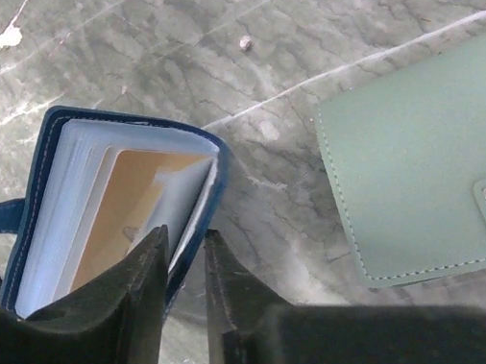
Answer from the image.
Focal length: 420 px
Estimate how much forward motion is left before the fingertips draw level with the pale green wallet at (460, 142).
1.4 cm.
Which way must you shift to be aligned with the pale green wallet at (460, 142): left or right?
Right.
